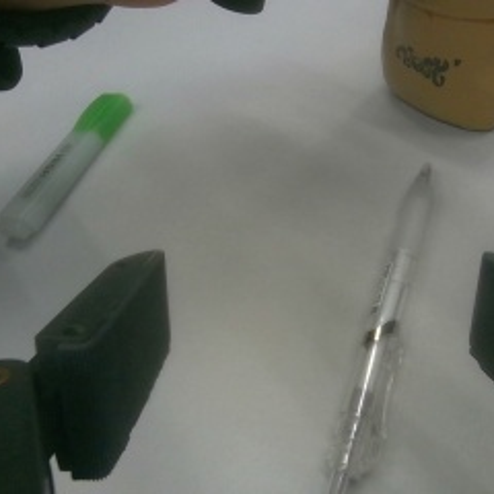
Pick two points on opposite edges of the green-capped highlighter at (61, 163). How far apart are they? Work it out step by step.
True size ≈ 2.3 cm
Edge pixels: (50, 154), (78, 178)
Apparent size = √((78 − 50)² + (178 − 154)²) = 37 px
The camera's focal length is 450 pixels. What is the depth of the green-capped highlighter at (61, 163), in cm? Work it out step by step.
Depth = focal length × true size / apparent size = 450 × 2.3 / 37 = 28.0 cm
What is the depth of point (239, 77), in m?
0.304
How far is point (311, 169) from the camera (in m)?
0.234
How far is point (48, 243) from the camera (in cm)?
24.8
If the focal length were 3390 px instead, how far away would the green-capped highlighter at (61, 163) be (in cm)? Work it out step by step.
Depth = focal length × true size / apparent size = 3390 × 2.3 / 37 = 210.7 cm
